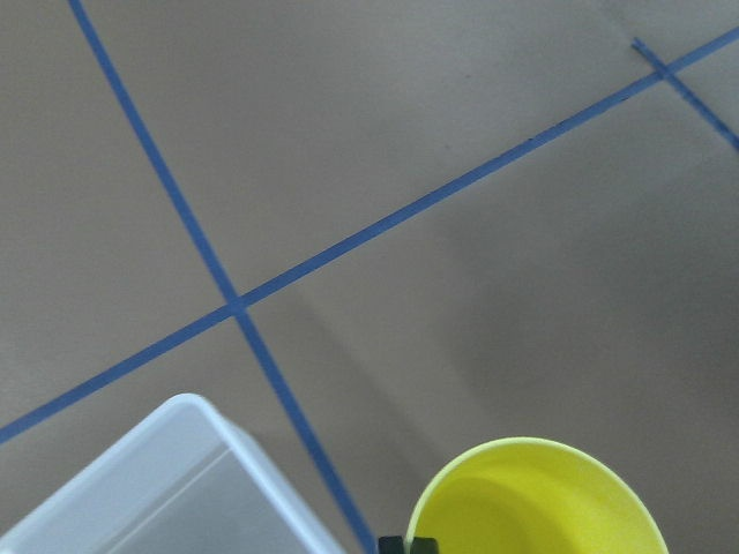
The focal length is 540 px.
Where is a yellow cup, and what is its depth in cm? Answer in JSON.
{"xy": [522, 495], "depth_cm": 22.1}
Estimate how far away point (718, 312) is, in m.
0.377
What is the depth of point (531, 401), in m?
0.360
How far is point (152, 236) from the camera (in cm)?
41.0
